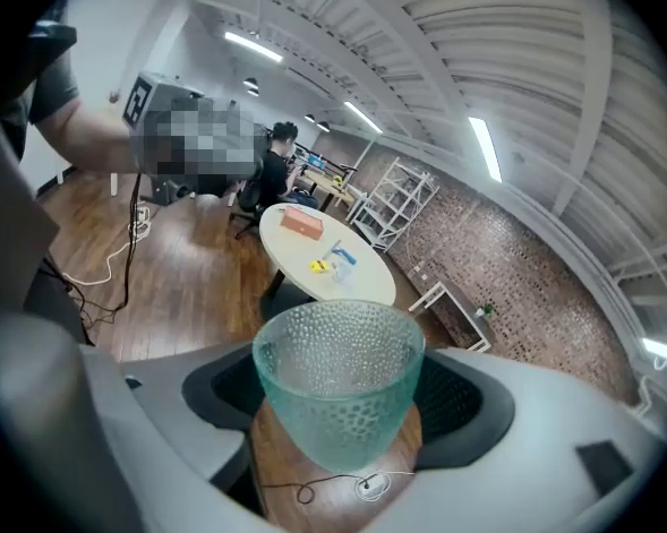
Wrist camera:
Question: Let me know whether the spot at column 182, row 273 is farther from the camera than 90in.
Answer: No.

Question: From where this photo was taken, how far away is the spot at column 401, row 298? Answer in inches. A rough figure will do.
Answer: Around 112in.

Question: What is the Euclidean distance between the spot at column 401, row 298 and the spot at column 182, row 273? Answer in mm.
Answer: It comes to 2982mm.

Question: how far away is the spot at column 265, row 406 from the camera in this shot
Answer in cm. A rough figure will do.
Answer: About 83cm from the camera.

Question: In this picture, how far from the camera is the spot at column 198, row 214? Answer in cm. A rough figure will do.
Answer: Roughly 160cm.

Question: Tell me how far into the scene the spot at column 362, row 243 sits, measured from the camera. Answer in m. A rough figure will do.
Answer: Close to 1.31m.

